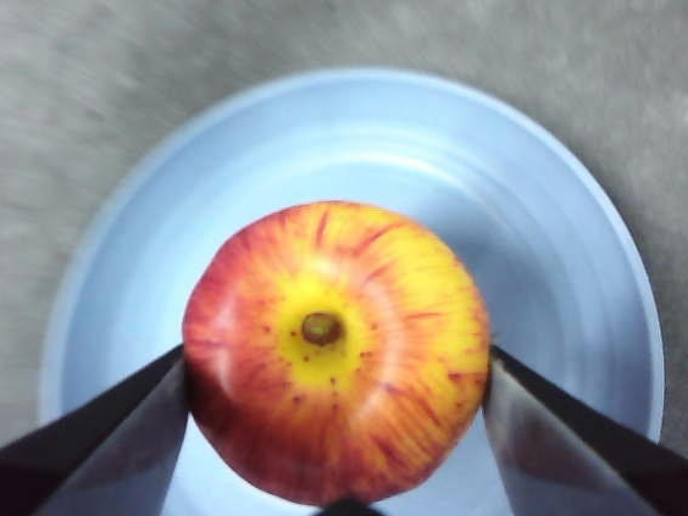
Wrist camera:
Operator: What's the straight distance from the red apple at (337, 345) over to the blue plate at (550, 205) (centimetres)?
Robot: It's about 11.5 centimetres.
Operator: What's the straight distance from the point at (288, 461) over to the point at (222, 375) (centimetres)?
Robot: It's about 2.2 centimetres.
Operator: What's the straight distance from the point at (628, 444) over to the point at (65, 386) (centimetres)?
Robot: It's about 19.5 centimetres.
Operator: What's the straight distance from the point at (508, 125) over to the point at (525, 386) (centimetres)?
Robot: It's about 11.5 centimetres.
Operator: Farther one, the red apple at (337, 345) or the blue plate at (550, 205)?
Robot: That would be the blue plate.
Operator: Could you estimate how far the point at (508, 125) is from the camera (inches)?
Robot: Around 7.7 inches.
